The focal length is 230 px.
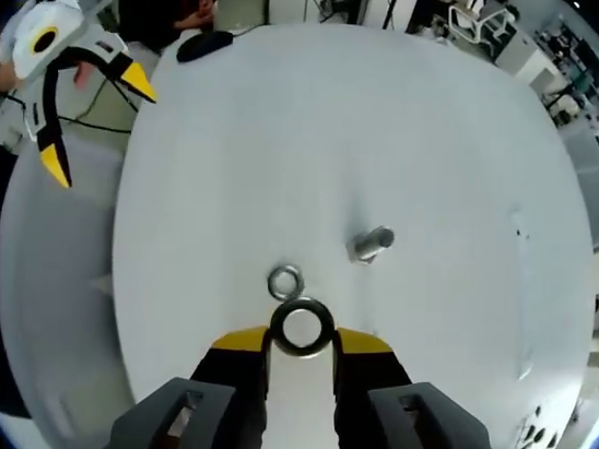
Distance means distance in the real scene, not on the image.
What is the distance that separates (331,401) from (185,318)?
17.6 cm

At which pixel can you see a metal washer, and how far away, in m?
(302, 327), 0.208 m

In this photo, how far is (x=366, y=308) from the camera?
21.4 cm

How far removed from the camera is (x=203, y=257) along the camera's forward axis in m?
0.224

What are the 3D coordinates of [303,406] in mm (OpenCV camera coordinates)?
(5, 187, 185)

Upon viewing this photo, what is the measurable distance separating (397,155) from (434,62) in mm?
312

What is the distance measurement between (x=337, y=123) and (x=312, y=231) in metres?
0.143

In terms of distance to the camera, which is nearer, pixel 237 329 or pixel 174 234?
pixel 237 329

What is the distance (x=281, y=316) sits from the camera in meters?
0.117

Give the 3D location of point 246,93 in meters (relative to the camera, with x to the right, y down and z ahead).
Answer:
(-0.073, -0.185, 0.283)

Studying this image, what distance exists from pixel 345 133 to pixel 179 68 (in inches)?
12.58

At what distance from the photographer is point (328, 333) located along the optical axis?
0.373 feet

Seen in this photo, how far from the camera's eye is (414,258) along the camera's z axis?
0.750ft

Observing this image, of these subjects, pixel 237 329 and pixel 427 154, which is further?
pixel 427 154

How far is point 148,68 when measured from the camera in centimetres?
31.3

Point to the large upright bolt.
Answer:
[373, 243]

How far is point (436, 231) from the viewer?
238 mm

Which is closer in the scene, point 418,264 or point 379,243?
point 379,243

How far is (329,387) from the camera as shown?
0.191 meters
